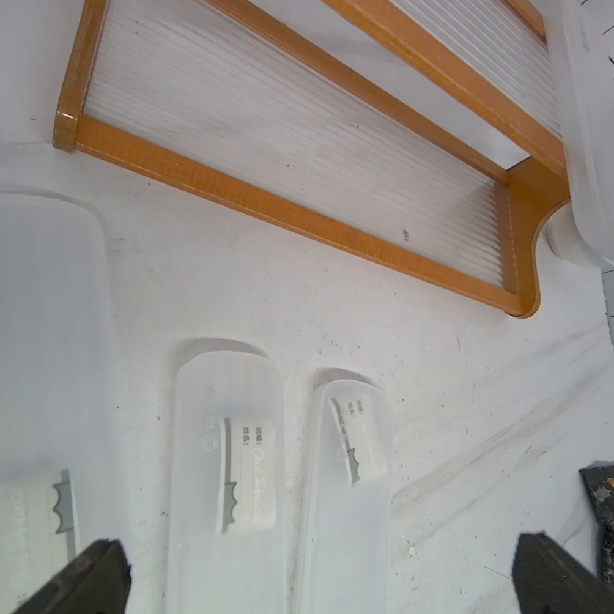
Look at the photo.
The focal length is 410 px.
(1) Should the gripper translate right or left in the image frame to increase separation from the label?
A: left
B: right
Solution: B
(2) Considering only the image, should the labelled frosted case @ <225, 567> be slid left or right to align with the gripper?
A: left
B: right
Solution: B
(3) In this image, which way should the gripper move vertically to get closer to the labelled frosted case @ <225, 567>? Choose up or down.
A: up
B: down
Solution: B
